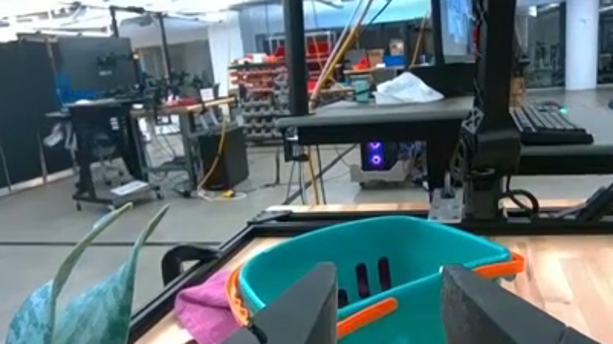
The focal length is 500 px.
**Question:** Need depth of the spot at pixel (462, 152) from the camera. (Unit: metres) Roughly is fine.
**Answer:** The depth is 0.7 metres.

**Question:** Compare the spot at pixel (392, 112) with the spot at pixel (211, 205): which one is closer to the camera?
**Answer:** The spot at pixel (392, 112) sits closer.

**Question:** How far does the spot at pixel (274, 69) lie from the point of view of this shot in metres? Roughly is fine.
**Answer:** The spot at pixel (274, 69) sits about 4.6 metres away.

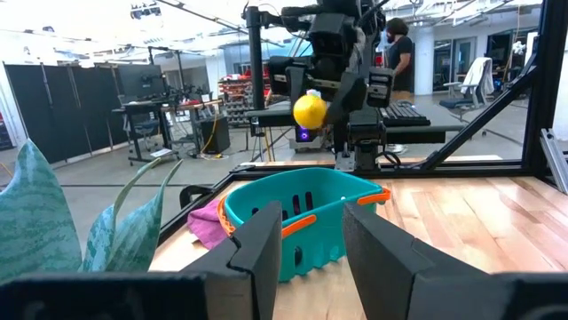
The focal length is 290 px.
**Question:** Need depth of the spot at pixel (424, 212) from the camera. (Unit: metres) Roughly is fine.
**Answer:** The depth is 0.5 metres.

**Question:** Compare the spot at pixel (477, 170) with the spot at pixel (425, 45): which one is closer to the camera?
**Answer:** The spot at pixel (477, 170) sits closer.

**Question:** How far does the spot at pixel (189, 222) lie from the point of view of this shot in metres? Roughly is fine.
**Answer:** The spot at pixel (189, 222) sits about 0.5 metres away.

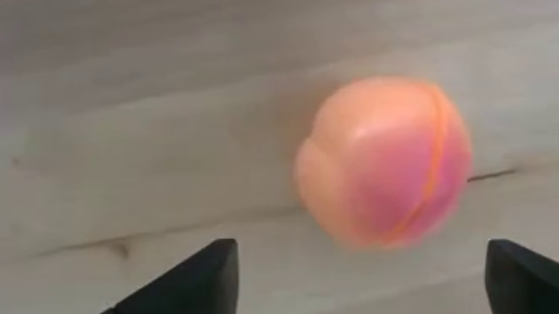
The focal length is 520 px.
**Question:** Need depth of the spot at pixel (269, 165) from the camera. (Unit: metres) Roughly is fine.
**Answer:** The depth is 0.2 metres.

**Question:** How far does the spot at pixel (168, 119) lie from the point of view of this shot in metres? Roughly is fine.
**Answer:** The spot at pixel (168, 119) sits about 0.2 metres away.

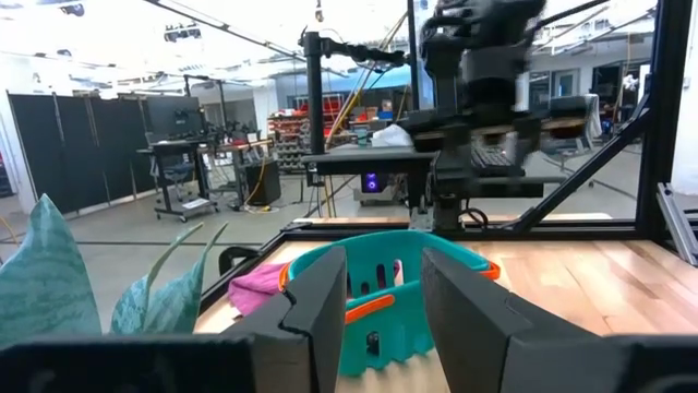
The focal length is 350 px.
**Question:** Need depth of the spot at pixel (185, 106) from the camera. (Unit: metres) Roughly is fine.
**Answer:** The depth is 4.2 metres.

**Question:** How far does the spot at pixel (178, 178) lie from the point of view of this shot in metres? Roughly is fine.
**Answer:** The spot at pixel (178, 178) sits about 4.1 metres away.

